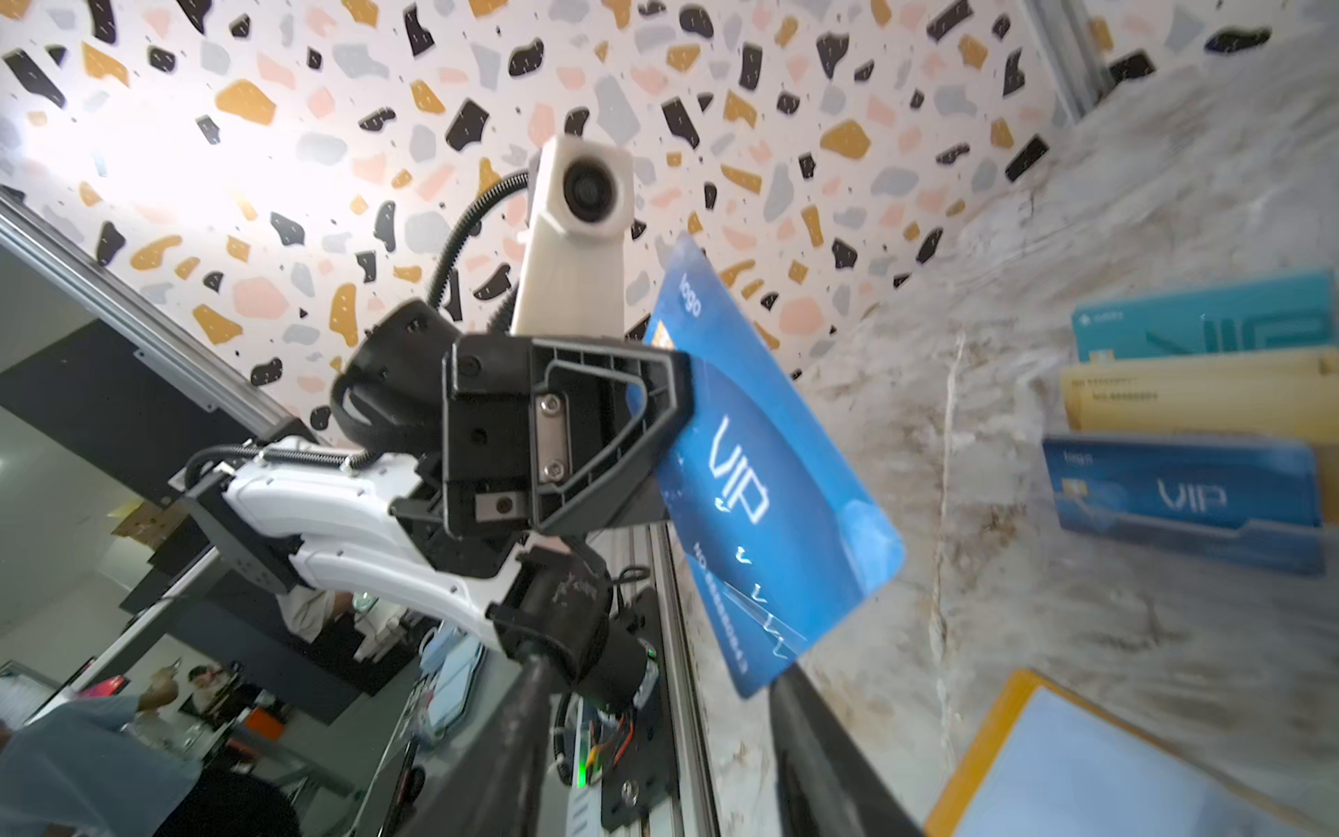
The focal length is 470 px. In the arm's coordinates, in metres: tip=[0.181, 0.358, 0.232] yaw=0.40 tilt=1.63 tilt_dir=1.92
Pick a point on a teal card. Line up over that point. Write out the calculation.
Teal card: at (1204, 319)
Where the gripper would land: below the image
Gap right in the image ≈ 0.221 m
Gap up in the image ≈ 0.150 m
Image right, in the arm's axes = (cos(yaw), sin(yaw)) = (cos(0.40), sin(0.40)) = (0.921, 0.389)
Image up, in the arm's axes = (-sin(yaw), cos(yaw)) = (-0.389, 0.921)
Move = gap right * image right + gap up * image up = 0.221 * (0.921, 0.389) + 0.150 * (-0.389, 0.921) = (0.145, 0.224) m
Goal = tip + move = (0.181, 0.358) + (0.145, 0.224) = (0.326, 0.582) m
Distance to move = sqrt(0.145^2 + 0.224^2) = 0.267 m
Lined up before moving (within 0.02 m)? 0.267 >= 0.02, so no
